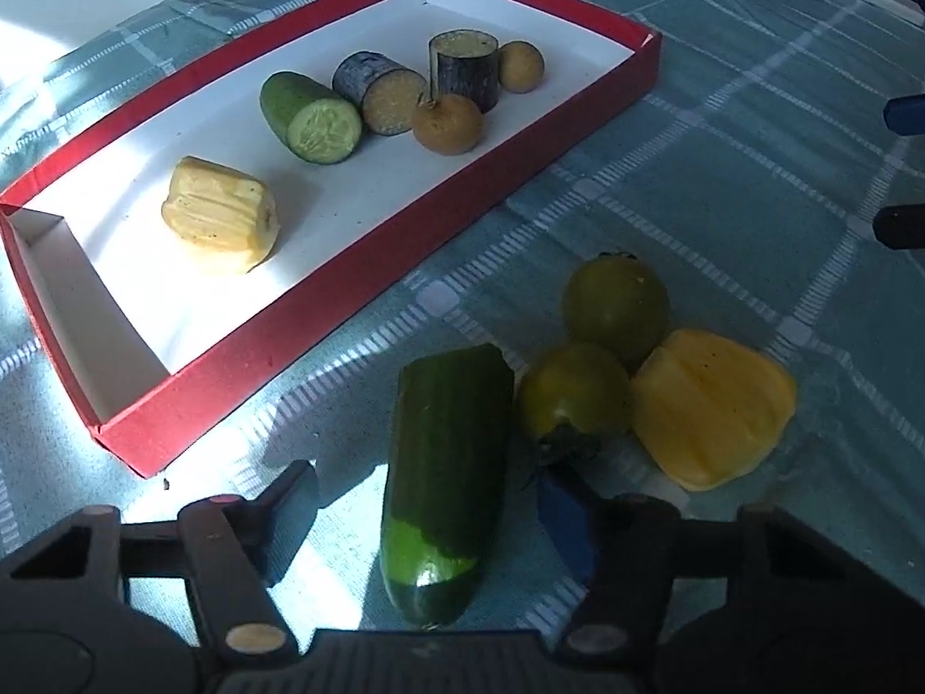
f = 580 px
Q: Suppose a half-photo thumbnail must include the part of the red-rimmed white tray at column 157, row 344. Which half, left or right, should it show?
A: left
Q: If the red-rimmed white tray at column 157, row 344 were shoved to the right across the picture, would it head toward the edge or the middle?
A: the middle
